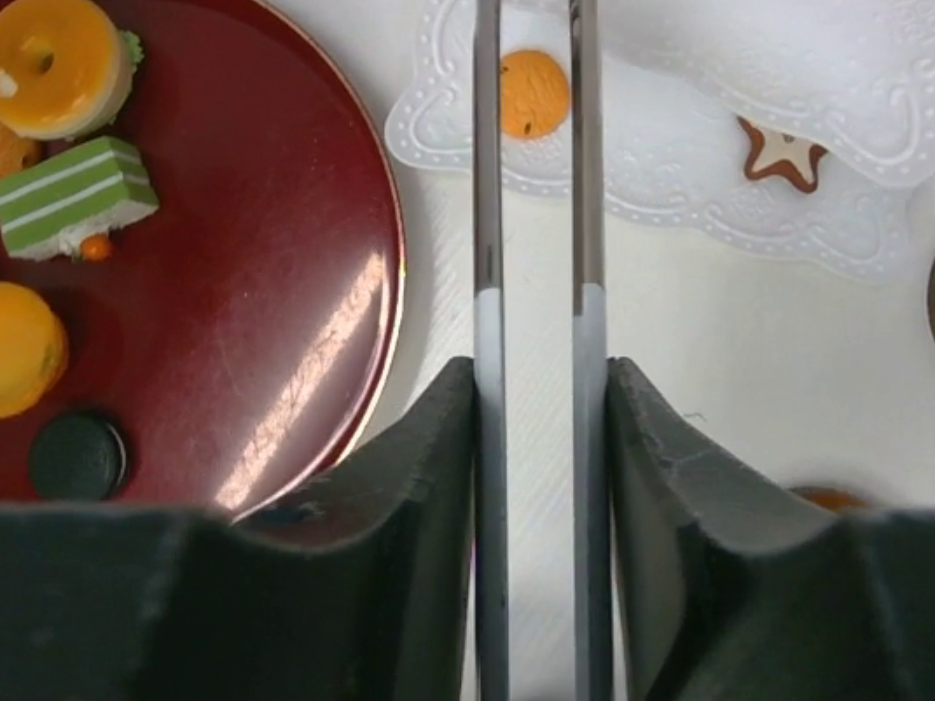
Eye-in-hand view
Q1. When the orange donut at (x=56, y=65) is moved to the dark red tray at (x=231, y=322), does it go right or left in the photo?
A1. right

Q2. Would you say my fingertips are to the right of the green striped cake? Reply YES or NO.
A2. YES

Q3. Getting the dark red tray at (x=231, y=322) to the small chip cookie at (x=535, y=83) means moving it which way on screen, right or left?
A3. right

